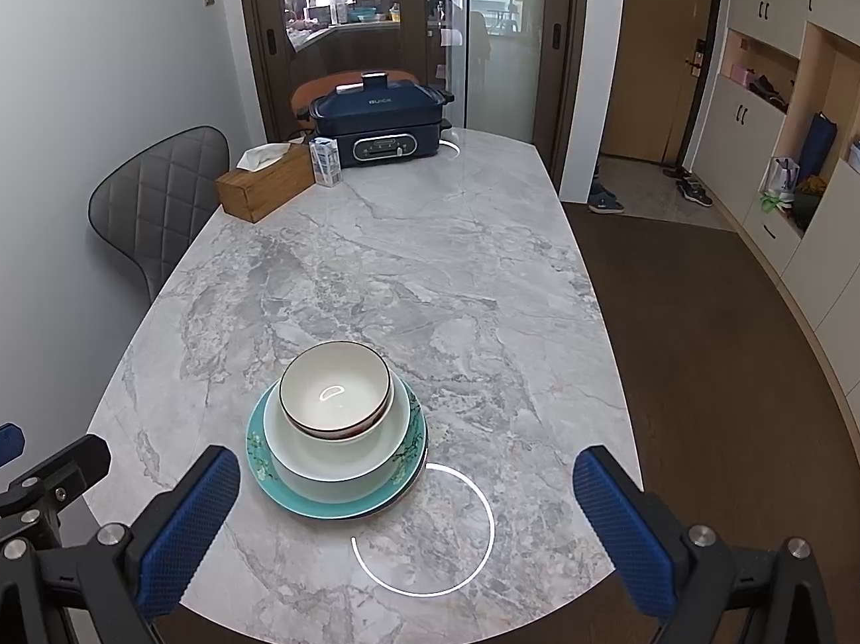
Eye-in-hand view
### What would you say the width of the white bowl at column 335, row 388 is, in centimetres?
~11.6 centimetres

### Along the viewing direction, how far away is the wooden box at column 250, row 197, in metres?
~0.762 metres

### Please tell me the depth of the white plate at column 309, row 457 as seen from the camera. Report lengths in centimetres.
~38.3 centimetres

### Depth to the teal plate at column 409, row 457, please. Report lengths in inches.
~16.3 inches

